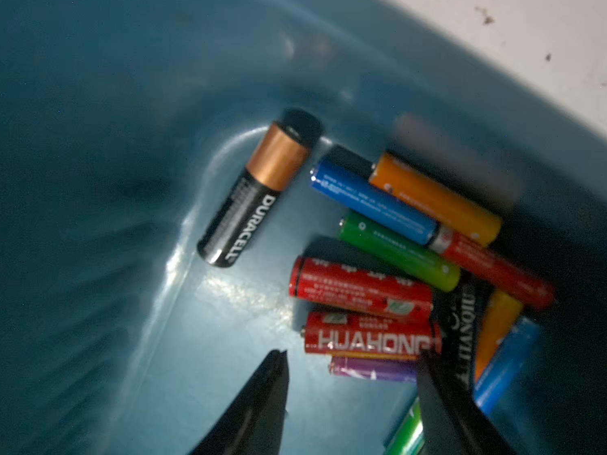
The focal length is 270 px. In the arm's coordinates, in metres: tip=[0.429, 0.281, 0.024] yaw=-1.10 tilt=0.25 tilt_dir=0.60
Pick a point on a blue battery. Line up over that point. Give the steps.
Blue battery: at (340, 183)
Going straight down, the gripper lands at: (346, 361)
Gap right in the picture ≈ -0.002 m
Gap up in the picture ≈ 0.059 m
Picture right, in the arm's axes = (cos(yaw), sin(yaw)) = (cos(-1.10), sin(-1.10)) = (0.454, -0.891)
Picture up, in the arm's axes = (-sin(yaw), cos(yaw)) = (0.891, 0.454)
Move = gap right × picture right + gap up × picture up = -0.002 × (0.454, -0.891) + 0.059 × (0.891, 0.454) = (0.052, 0.029) m
New position = tip + move = (0.429, 0.281) + (0.052, 0.029) = (0.481, 0.310) m
Distance to move = √(0.052² + 0.029²) = 0.060 m
Already lined up (within 0.02 m)? 0.060 ≥ 0.02, so no
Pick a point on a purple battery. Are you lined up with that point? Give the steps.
Purple battery: at (373, 369)
Going straight down, the gripper lands at: (346, 361)
Gap right in the picture ≈ 0.010 m
Gap up in the picture ≈ -0.003 m
Picture right, in the arm's axes = (cos(yaw), sin(yaw)) = (cos(-1.10), sin(-1.10)) = (0.454, -0.891)
Picture up, in the arm's axes = (-sin(yaw), cos(yaw)) = (0.891, 0.454)
Move = gap right × picture right + gap up × picture up = 0.010 × (0.454, -0.891) + (-0.003) × (0.891, 0.454) = (0.002, -0.010) m
New position = tip + move = (0.429, 0.281) + (0.002, -0.010) = (0.431, 0.271) m
Distance to move = √(0.002² + (-0.010)²) = 0.010 m
Lined up (within 0.02 m)? 0.010 < 0.02, so yes
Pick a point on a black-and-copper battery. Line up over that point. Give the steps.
Black-and-copper battery: at (280, 153)
Going straight down, the gripper lands at: (346, 361)
Gap right in the picture ≈ -0.021 m
Gap up in the picture ≈ 0.068 m
Picture right, in the arm's axes = (cos(yaw), sin(yaw)) = (cos(-1.10), sin(-1.10)) = (0.454, -0.891)
Picture up, in the arm's axes = (-sin(yaw), cos(yaw)) = (0.891, 0.454)
Move = gap right × picture right + gap up × picture up = -0.021 × (0.454, -0.891) + 0.068 × (0.891, 0.454) = (0.051, 0.050) m
New position = tip + move = (0.429, 0.281) + (0.051, 0.050) = (0.480, 0.331) m
Distance to move = √(0.051² + 0.050²) = 0.071 m
Already lined up (within 0.02 m)? 0.071 ≥ 0.02, so no
